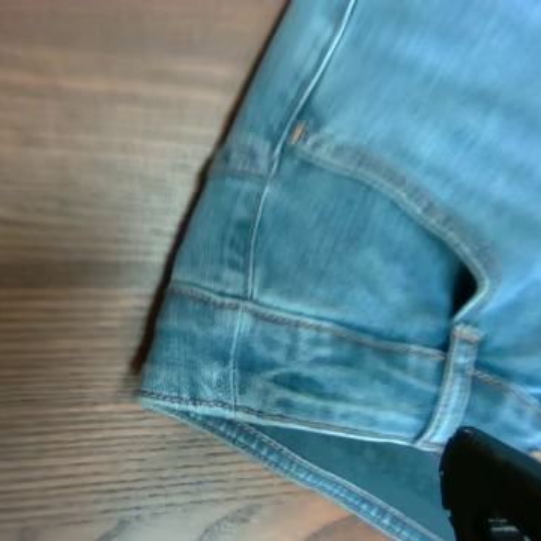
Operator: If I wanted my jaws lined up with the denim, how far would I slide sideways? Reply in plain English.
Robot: Around 87 millimeters right.
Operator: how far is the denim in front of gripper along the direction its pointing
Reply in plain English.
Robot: It's 101 millimeters.
